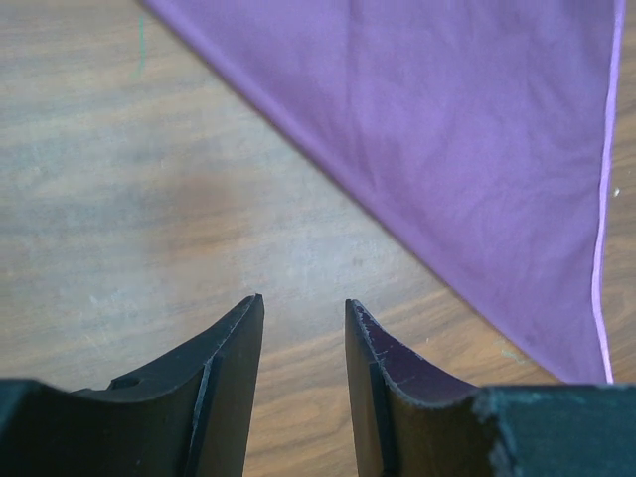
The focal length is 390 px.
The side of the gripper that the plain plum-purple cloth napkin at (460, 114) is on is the right.
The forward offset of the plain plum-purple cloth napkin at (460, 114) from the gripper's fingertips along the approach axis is 17.7 centimeters.
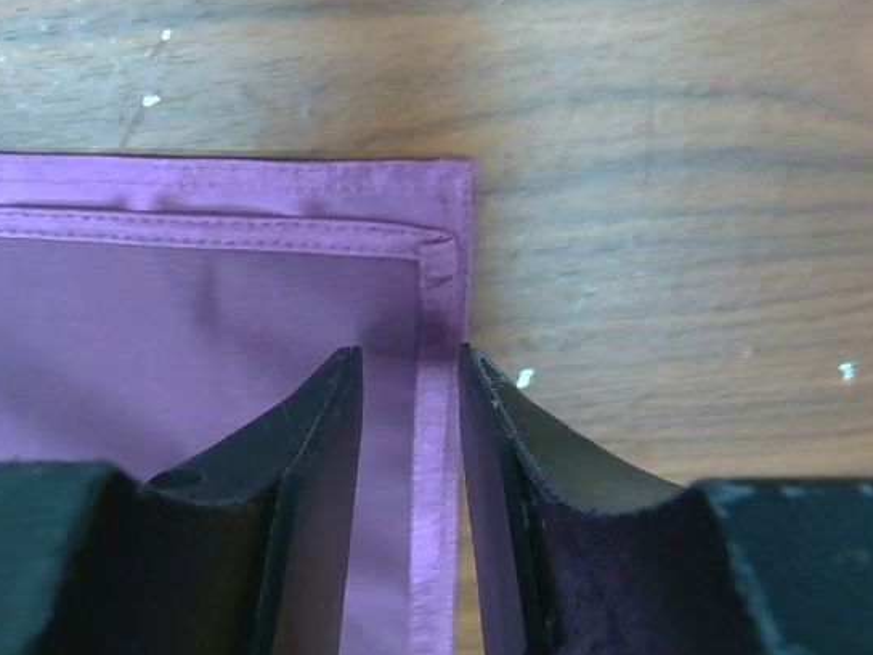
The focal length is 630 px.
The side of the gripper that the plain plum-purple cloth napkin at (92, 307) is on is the left.
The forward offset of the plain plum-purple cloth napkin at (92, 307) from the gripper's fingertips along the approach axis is 1.1 centimeters.
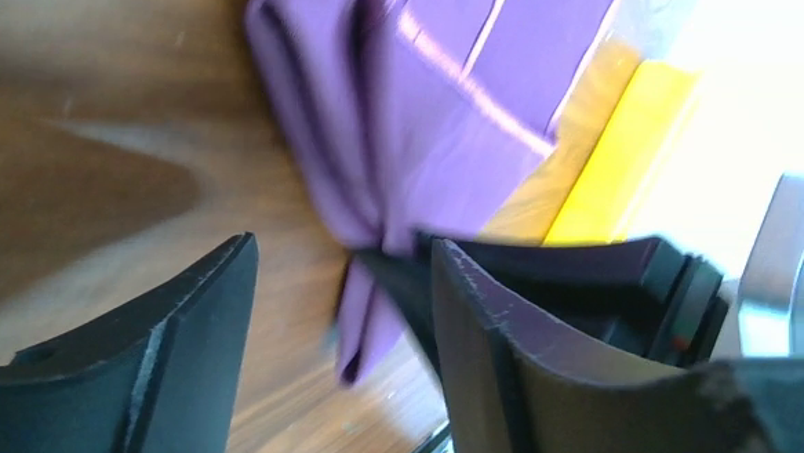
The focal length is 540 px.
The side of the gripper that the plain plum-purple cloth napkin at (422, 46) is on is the right.
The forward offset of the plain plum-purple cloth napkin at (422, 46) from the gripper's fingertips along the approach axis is 9.1 centimeters.
